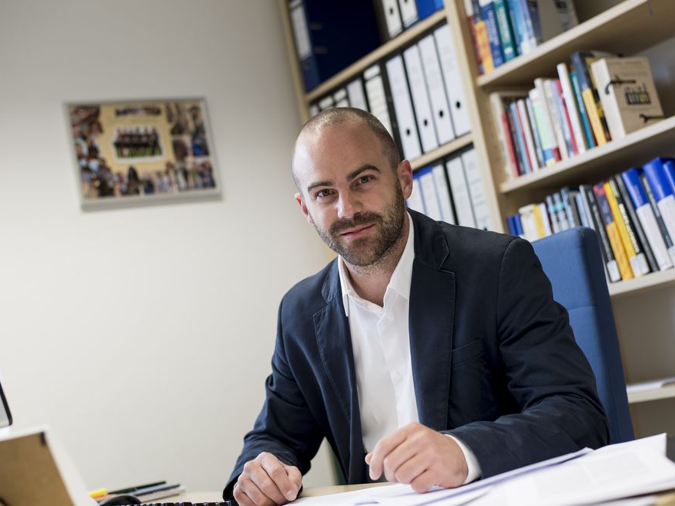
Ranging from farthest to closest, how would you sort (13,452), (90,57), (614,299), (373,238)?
(90,57) → (614,299) → (373,238) → (13,452)

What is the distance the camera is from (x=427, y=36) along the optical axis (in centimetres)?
280

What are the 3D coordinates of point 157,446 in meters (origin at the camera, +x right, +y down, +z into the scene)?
(-0.63, 0.68, 2.89)

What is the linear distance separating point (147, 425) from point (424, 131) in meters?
1.41

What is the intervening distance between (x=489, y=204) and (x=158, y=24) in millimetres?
1505

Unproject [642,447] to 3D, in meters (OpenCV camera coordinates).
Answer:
(0.31, 0.20, 0.84)

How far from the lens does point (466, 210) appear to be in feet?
8.95

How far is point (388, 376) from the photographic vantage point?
146 cm

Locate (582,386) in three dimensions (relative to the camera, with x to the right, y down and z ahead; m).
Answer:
(0.35, 0.19, 1.17)

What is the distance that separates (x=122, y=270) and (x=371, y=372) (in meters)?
1.70

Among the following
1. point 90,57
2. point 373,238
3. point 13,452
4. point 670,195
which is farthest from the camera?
point 90,57

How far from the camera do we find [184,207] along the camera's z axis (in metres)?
3.09

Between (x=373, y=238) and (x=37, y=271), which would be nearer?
(x=373, y=238)

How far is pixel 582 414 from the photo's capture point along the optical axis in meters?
1.13

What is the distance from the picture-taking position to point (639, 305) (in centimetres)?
253

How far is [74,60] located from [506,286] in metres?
2.21

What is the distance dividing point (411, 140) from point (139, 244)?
1053mm

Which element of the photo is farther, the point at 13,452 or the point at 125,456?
the point at 125,456

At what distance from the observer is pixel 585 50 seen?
2.36 metres

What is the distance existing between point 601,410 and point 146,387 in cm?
204

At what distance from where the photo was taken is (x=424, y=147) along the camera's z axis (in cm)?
287

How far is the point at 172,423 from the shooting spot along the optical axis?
9.60ft

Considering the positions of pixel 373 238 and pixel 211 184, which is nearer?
pixel 373 238
